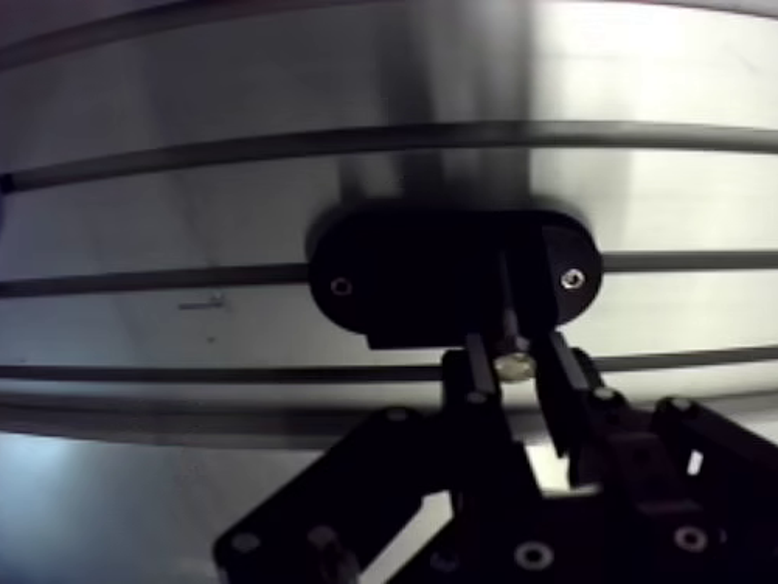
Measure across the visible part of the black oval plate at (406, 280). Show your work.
Real size: about 10.4 cm
Opposite edges: (308, 278), (601, 278)
Size in the image = 601 - 308 = 293 px
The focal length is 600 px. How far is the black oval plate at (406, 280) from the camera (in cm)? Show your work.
Depth = focal length * real size / size in the image = 600 * 10.4 / 293 = 21.3 cm
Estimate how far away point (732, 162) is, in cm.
18.7
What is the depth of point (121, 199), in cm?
20.2
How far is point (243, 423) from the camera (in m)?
0.261
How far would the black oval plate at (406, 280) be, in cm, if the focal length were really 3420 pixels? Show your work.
Depth = focal length * real size / size in the image = 3420 * 10.4 / 293 = 121.4 cm
